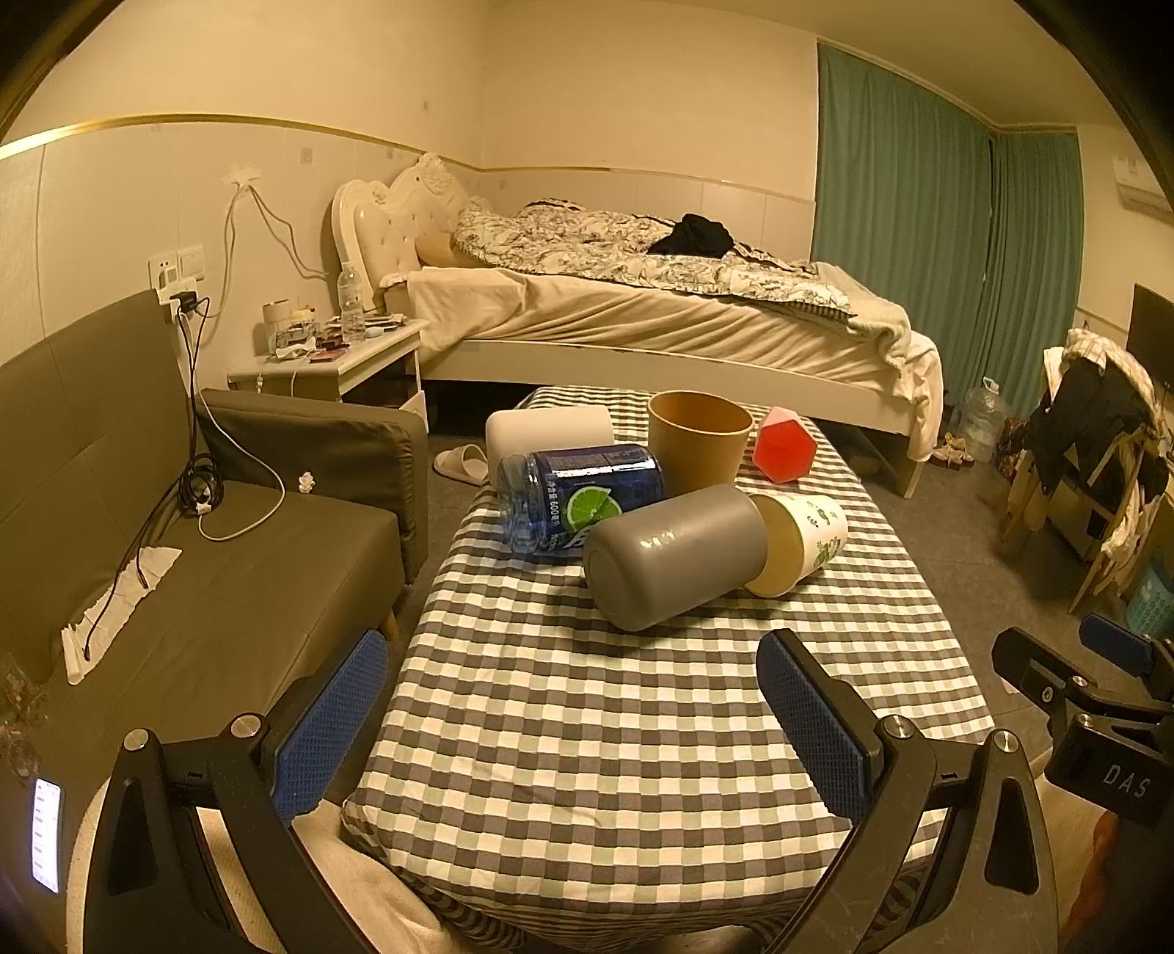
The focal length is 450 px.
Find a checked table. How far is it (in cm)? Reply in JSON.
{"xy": [624, 720], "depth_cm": 21.7}
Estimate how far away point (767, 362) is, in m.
1.261
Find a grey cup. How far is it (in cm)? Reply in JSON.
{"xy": [672, 558], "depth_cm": 24.1}
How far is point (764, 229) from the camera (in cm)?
220.6
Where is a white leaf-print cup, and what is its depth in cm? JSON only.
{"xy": [800, 533], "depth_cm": 25.6}
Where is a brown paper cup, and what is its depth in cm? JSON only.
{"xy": [699, 439], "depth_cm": 31.4}
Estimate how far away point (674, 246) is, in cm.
162.2
